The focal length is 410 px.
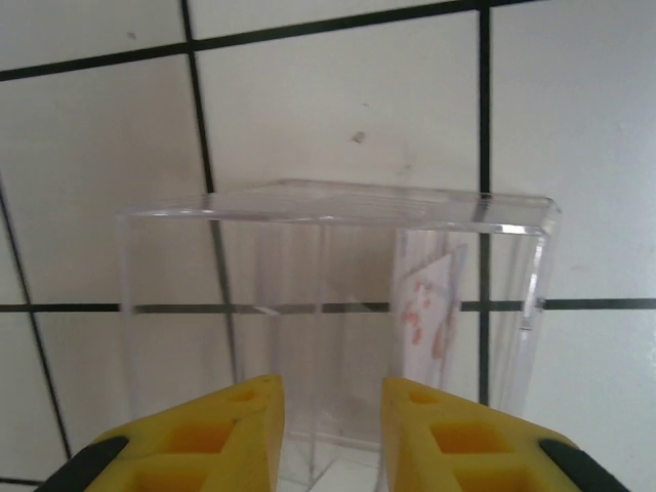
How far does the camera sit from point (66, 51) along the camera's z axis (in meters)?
0.154

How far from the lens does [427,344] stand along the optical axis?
5.05 inches

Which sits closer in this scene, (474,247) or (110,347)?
(474,247)

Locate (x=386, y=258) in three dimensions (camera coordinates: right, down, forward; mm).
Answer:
(22, 4, 148)

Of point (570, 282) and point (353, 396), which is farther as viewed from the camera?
point (353, 396)

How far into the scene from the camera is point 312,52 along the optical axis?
0.137m

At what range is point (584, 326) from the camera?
14.2 cm

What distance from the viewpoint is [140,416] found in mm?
190

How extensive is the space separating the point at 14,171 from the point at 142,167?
0.062 metres

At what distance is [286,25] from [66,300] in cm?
15.1

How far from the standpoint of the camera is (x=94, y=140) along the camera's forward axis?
16.1cm

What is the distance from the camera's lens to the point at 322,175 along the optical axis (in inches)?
5.76

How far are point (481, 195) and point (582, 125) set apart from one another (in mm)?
37

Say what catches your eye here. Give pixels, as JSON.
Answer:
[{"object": "clear plastic compartment tray", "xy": [338, 218]}]

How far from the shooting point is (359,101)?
13.8cm

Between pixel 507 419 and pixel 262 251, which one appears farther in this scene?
pixel 262 251

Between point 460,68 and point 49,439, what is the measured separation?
253mm

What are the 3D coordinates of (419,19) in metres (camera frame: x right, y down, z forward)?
(0.030, -0.073, 0.129)
